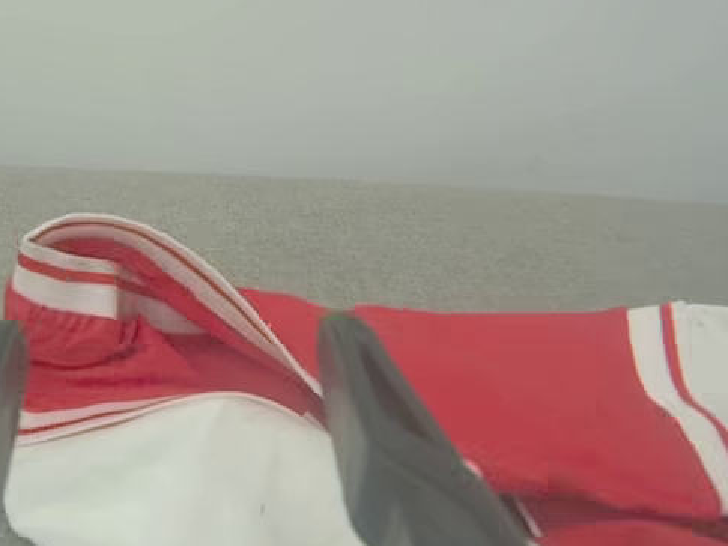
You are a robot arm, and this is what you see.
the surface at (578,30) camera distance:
58.6 centimetres
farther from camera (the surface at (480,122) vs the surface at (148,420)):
the surface at (480,122)
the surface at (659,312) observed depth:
29.2 centimetres
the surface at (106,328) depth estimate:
22.6 centimetres
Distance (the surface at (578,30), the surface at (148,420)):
48.7 centimetres
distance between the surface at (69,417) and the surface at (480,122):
46.6 centimetres
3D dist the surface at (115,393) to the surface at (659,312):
19.7 centimetres
